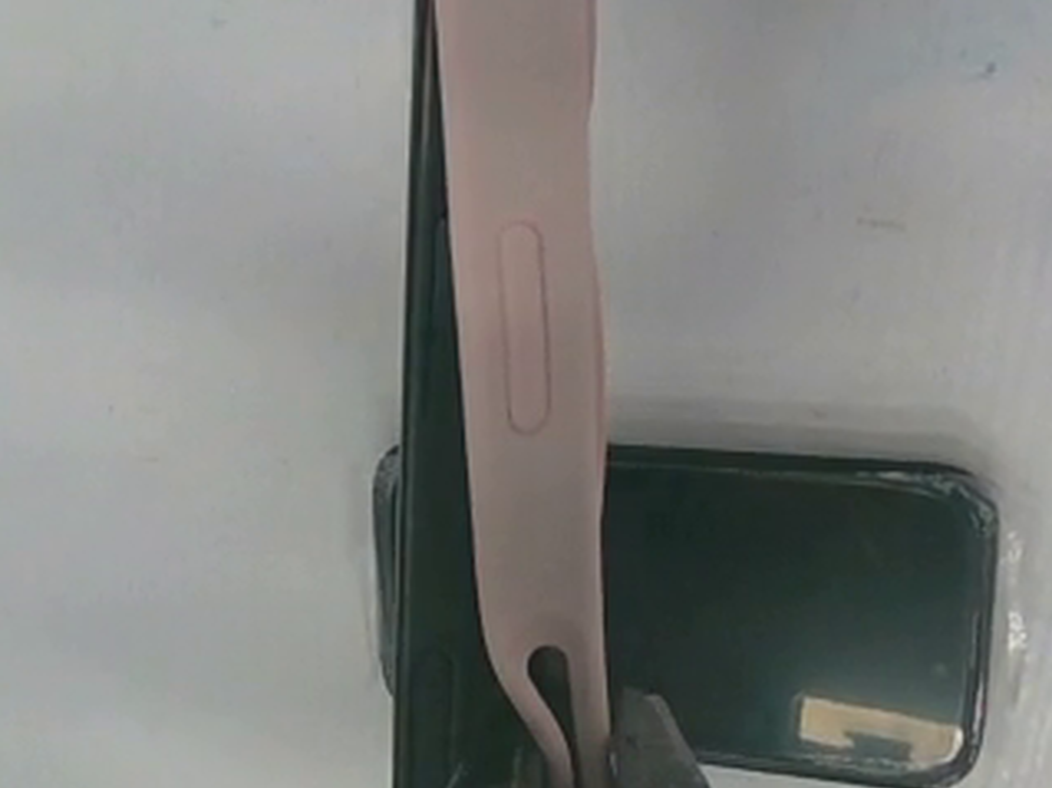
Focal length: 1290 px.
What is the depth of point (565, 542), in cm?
12.2
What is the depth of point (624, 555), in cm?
30.9
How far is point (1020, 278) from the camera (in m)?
0.27
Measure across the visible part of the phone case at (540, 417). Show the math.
Physical size ≈ 1.3 cm
Edge pixels: (462, 419), (600, 416)
Size in pixels = sqrt((600 - 462)^2 + (419 - 416)^2) = 138 px
